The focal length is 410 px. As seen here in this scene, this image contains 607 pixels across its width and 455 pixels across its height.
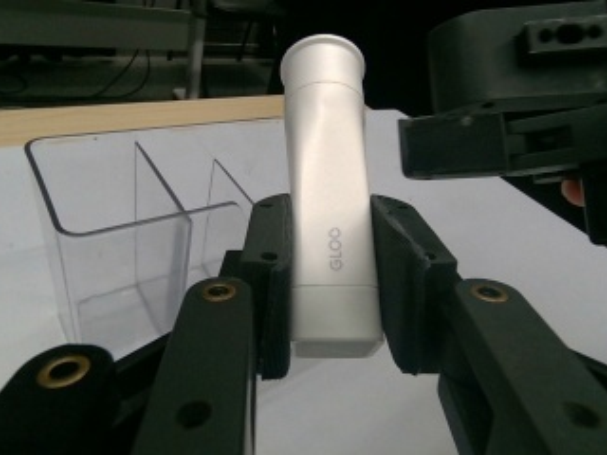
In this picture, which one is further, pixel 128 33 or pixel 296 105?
pixel 128 33

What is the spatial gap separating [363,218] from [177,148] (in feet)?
0.430

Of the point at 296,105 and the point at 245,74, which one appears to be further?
the point at 245,74

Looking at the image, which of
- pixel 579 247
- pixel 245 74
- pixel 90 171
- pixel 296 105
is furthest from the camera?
pixel 245 74

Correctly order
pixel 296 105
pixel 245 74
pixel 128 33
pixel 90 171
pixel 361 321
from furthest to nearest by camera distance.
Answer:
1. pixel 245 74
2. pixel 128 33
3. pixel 90 171
4. pixel 296 105
5. pixel 361 321

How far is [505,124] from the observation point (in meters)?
0.157

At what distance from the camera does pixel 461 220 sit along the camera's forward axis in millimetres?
391

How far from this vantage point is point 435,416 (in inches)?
8.88

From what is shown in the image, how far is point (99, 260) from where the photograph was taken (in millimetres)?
139

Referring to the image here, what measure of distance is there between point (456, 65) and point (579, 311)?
0.314 metres

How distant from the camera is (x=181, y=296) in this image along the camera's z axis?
7.06 inches

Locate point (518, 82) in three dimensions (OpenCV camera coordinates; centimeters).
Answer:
(5.1, -3.4, 9.7)

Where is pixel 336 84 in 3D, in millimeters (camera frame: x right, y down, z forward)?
(9, -38, 110)

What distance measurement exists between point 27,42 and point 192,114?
1267mm

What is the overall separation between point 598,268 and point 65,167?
44.3cm

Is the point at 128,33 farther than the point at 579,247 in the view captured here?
Yes

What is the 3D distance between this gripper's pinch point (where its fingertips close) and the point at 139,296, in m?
0.094

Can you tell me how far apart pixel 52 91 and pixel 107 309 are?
177.5 cm

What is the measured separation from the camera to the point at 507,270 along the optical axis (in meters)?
0.349

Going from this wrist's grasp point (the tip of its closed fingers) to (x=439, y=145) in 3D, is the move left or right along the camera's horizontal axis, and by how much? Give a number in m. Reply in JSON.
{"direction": "right", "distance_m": 0.042}

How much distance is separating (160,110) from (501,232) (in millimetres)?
374

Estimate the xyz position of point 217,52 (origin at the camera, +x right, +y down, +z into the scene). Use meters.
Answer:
(-0.462, -0.938, 2.192)

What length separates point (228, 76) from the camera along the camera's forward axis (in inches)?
82.21

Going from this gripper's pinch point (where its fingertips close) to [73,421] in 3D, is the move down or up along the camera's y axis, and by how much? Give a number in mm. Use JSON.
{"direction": "down", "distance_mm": 21}

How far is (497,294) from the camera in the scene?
0.068 meters

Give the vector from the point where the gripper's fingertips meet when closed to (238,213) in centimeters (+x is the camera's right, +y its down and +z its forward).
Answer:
(-3.6, -0.8, 5.3)

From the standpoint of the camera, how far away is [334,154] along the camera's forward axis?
10.2cm
